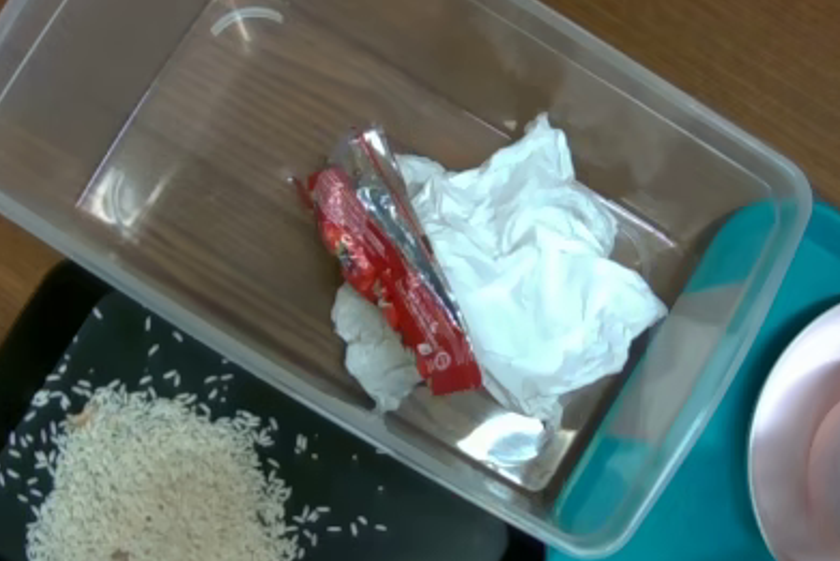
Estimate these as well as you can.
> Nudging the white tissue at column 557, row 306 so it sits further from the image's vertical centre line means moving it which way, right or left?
right
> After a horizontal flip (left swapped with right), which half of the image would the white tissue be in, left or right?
left
